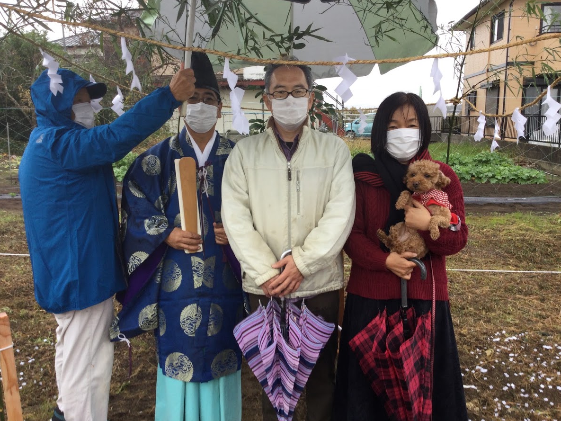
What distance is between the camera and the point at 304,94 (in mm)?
2180

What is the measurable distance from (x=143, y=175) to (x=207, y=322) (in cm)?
83

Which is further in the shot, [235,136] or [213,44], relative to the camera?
[235,136]

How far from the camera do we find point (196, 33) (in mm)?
2837

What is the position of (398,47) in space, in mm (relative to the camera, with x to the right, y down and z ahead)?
(815, -1124, 2995)

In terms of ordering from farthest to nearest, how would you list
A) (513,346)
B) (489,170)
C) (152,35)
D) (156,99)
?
(489,170), (513,346), (152,35), (156,99)

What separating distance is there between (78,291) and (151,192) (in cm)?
59

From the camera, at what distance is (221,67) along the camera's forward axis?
3374 millimetres

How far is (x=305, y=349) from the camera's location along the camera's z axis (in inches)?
79.9

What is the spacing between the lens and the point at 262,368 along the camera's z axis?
2.06 metres

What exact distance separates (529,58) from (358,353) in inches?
129

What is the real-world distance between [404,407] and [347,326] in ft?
1.48

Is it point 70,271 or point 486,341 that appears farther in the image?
point 486,341

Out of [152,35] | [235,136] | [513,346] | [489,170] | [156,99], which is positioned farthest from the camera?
[489,170]

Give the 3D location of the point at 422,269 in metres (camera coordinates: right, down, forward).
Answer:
(0.66, 0.27, 2.00)

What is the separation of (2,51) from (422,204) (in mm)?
5048

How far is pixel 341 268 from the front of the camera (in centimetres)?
222

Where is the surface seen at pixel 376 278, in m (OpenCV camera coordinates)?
(0.47, 0.33, 2.13)

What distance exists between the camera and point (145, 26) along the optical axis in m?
2.49

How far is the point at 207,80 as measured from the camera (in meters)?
2.37

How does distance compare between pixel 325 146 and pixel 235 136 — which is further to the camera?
pixel 235 136

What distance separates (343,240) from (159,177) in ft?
3.29

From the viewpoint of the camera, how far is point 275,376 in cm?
207
